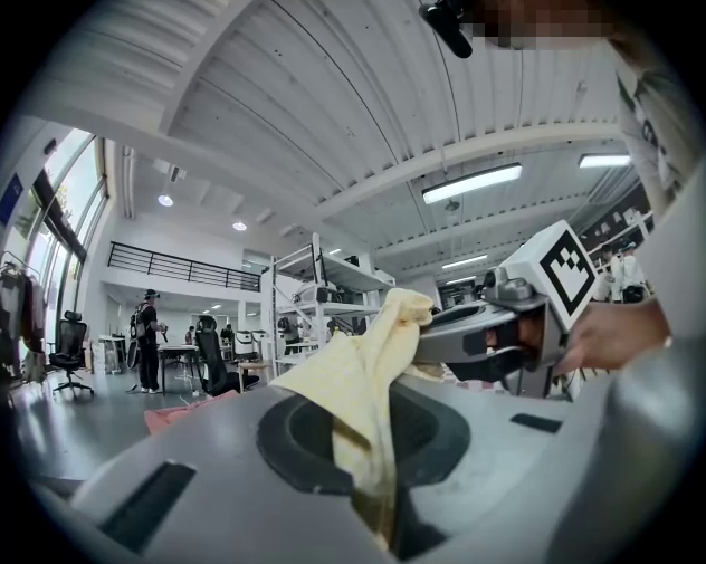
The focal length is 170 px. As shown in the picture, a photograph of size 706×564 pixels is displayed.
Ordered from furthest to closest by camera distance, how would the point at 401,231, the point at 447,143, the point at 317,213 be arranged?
the point at 401,231, the point at 317,213, the point at 447,143

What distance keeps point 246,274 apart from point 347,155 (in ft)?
23.715

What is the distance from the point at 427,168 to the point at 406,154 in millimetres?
272

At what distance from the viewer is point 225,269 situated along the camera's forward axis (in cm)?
601.5

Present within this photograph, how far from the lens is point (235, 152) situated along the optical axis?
1195 mm

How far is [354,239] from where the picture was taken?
119.61 inches

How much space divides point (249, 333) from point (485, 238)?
8.162m

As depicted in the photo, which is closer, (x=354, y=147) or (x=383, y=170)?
(x=354, y=147)

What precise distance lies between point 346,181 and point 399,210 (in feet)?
3.364

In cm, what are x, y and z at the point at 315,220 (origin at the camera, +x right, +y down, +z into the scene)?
(-49.9, -82.0, 214.0)

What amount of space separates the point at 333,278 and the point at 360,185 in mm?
1175

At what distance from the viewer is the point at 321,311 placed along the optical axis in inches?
46.08

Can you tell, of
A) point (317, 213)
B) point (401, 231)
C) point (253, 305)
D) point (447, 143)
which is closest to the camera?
point (447, 143)

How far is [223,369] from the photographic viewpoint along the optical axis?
4.423ft

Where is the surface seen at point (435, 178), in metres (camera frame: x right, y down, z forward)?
(1.033, -1.317, 1.799)

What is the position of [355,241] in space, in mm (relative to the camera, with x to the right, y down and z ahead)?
(52, -749, 3070)

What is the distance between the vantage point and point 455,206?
1.784 meters

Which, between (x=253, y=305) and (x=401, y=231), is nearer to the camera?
(x=401, y=231)

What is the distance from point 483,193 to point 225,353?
28.098 ft

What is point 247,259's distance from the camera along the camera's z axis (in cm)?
729.9

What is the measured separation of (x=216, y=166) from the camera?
3.511 ft

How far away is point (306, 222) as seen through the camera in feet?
7.056
